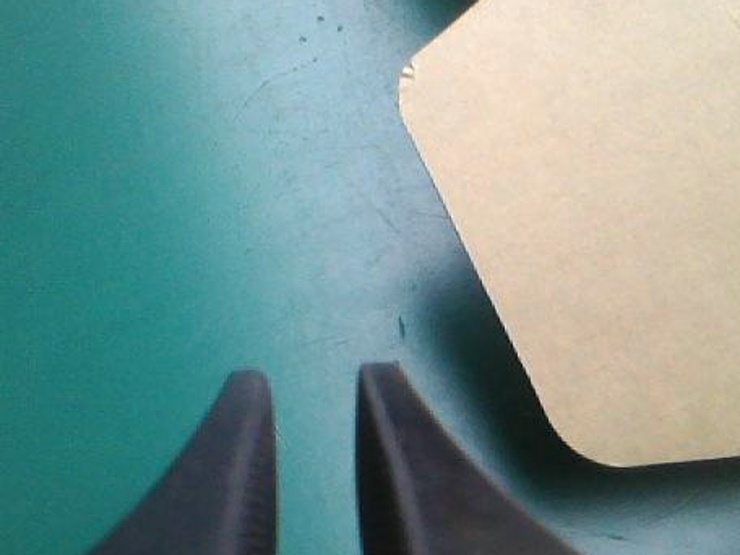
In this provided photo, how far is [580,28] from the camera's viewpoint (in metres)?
0.198

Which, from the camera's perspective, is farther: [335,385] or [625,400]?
[335,385]

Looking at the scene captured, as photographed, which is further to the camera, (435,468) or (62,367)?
(62,367)

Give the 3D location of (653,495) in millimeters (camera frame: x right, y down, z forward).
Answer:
(84, 65, 257)

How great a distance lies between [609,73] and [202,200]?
0.168 metres

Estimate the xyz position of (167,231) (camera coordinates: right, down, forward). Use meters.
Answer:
(-0.078, -0.018, 0.303)

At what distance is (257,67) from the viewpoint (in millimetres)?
336

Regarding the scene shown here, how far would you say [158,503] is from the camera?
8.2cm

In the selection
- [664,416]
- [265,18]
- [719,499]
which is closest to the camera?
[664,416]

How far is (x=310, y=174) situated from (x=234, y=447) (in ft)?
0.746

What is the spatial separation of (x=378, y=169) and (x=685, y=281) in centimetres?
14.3

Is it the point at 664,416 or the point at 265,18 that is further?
the point at 265,18

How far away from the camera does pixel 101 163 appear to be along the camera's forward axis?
0.318 m

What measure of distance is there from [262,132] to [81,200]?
7.7 centimetres

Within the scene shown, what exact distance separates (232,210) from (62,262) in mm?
68

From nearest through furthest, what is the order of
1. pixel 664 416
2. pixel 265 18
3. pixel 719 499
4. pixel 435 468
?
1. pixel 435 468
2. pixel 664 416
3. pixel 719 499
4. pixel 265 18

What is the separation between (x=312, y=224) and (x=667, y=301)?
0.142 m

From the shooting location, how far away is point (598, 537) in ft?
0.827

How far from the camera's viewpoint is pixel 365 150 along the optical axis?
1.037 feet

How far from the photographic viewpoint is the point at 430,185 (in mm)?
307

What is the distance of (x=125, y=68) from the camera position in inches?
13.35

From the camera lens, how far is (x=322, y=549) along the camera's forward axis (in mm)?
252

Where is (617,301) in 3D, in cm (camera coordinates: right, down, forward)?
(5.9, 0.5, 20.1)
